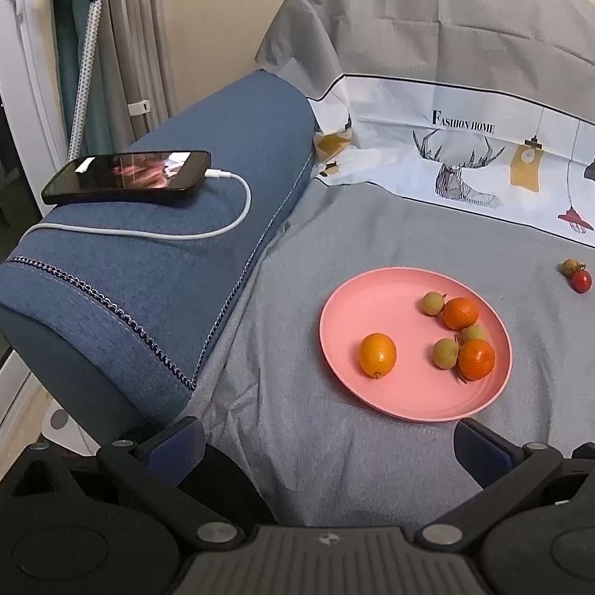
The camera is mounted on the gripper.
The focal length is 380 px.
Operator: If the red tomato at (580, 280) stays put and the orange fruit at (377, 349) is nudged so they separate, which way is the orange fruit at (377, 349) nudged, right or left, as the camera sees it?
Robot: Left
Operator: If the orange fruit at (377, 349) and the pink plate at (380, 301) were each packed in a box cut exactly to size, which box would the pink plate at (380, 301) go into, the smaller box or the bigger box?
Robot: The bigger box
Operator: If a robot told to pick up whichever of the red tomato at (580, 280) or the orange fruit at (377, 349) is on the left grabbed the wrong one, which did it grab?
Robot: The red tomato
